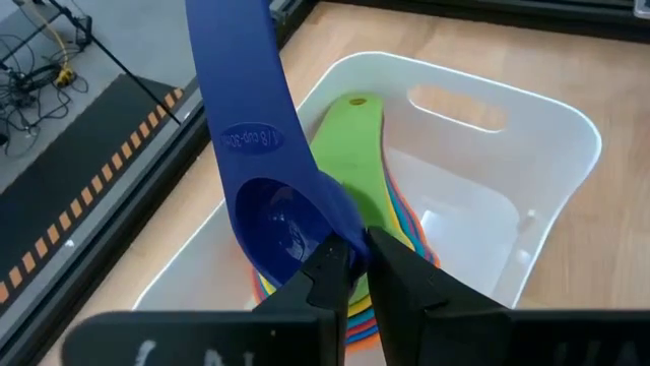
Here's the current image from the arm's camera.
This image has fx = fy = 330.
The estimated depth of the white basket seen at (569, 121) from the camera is 14 cm.
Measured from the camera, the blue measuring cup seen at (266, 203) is 11 cm away.
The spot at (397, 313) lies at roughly 7 cm from the camera.
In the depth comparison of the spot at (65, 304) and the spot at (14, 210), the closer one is the spot at (65, 304).
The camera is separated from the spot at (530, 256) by 19 cm.
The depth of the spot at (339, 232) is 9 cm.
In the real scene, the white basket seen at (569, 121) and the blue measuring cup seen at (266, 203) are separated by 13 cm, point to point.
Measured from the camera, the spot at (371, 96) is 19 cm away.
